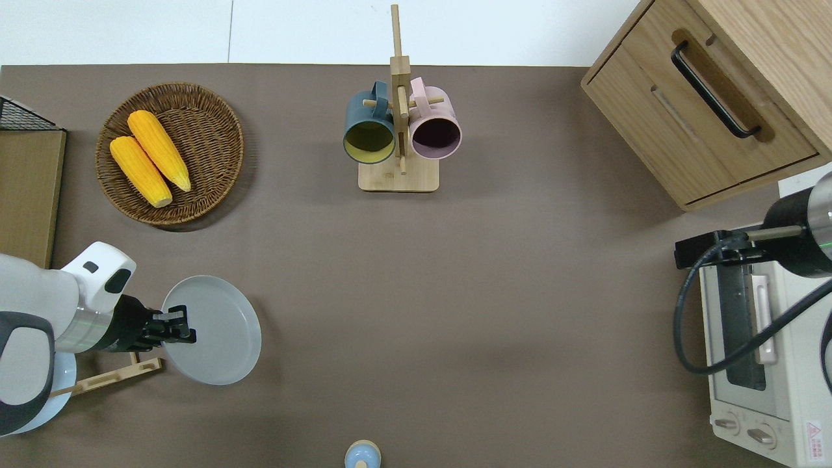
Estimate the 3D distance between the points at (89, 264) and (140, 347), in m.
0.180
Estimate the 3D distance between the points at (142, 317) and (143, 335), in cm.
3.9
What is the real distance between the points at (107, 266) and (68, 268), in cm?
4.9
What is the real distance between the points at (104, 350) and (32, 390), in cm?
14.9
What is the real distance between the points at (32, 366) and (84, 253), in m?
0.162
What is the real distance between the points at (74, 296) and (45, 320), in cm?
4.5
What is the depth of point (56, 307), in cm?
47.3
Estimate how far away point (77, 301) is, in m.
0.492
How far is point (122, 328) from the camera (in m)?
0.554
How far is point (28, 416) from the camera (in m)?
0.416
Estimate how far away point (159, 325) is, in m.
0.607
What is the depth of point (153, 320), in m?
0.596
